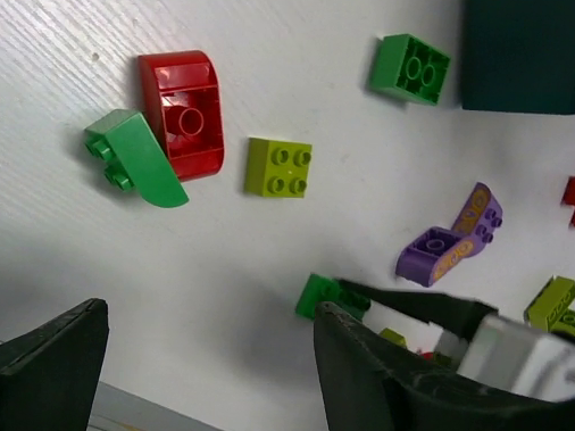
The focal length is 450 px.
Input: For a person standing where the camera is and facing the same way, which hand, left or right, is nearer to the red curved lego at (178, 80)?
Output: Left.
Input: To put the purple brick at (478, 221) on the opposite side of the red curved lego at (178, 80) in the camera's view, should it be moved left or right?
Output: Left.
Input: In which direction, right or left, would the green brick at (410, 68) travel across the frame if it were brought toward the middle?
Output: Left.
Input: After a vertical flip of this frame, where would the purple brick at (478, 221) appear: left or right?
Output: Right.
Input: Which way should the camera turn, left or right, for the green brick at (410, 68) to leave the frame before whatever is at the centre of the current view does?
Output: Left.
